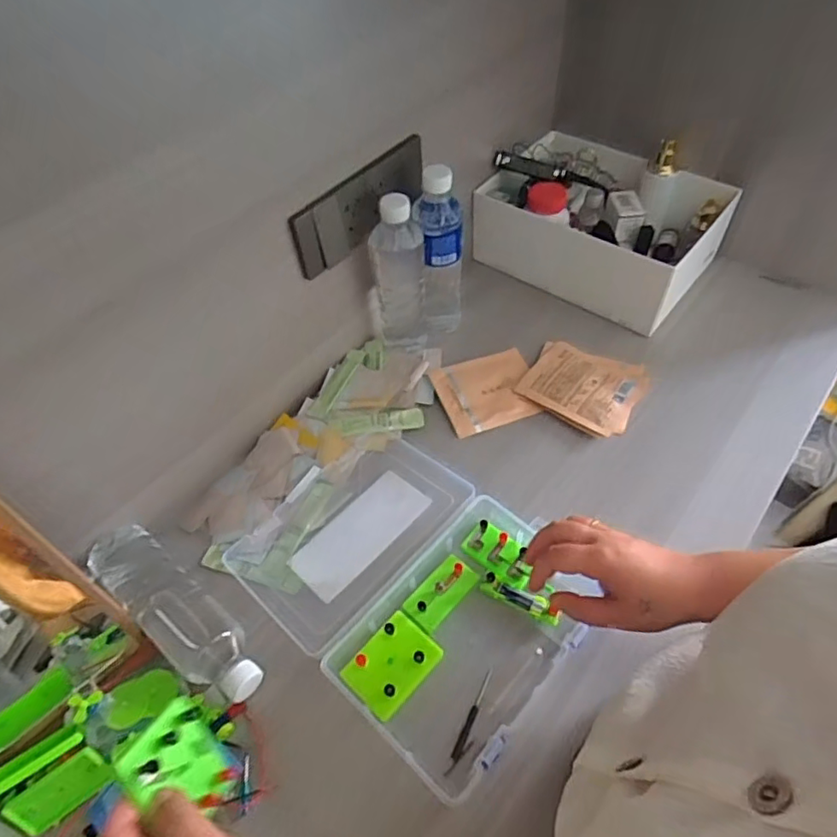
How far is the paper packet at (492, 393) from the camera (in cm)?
72.1
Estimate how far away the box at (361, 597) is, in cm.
56.7
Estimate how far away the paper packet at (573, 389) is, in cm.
70.7
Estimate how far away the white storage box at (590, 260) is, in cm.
80.6
